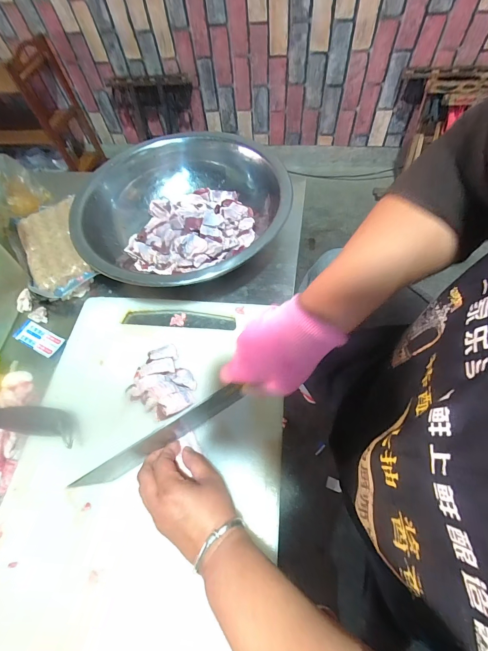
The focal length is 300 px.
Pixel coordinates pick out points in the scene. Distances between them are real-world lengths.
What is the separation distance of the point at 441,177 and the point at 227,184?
42.0cm

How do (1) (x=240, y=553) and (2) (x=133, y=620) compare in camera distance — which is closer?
(1) (x=240, y=553)

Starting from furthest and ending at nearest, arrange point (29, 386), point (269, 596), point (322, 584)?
point (322, 584)
point (29, 386)
point (269, 596)

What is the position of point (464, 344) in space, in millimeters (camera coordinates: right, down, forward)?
(135, 11, 186)

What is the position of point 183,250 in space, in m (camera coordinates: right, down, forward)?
(-0.094, -0.117, 0.468)

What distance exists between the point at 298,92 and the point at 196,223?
0.819 meters

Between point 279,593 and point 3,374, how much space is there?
1.455 ft

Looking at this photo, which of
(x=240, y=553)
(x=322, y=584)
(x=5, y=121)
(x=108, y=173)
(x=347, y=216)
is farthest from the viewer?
(x=5, y=121)

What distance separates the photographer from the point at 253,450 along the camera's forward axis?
36.4cm

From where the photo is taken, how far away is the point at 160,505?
280 mm

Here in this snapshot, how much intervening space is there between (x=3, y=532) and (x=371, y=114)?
137.0 cm

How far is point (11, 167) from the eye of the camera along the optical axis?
559 millimetres

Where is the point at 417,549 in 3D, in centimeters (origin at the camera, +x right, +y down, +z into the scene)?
(10.6, 13.7, 18.5)

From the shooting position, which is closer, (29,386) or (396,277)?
(396,277)

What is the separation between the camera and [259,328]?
0.918 feet

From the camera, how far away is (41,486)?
1.151 ft

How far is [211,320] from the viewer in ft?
1.506

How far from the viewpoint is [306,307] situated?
268 mm

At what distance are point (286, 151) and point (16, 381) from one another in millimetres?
1183

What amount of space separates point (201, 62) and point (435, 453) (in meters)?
1.208

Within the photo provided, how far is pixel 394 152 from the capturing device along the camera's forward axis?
1128mm

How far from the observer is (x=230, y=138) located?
53.6 cm

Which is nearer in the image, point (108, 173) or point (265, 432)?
point (265, 432)
